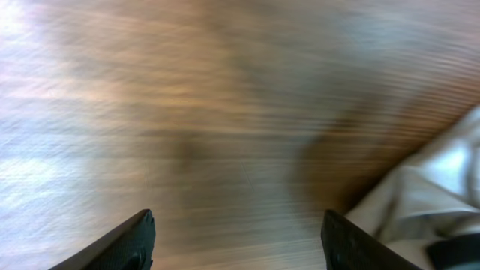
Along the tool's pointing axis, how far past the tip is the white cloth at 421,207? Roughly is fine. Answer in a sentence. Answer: Moving straight along its axis, the tool tip reaches the level of the white cloth at 421,207 after 4 centimeters.
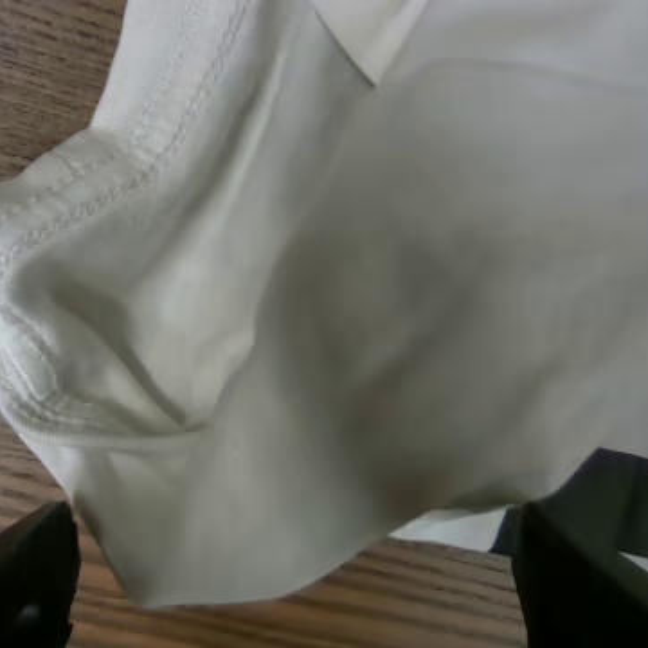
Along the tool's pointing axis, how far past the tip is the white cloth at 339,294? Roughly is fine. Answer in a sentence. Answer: Moving straight along its axis, the tool tip reaches the level of the white cloth at 339,294 after 4 centimeters.
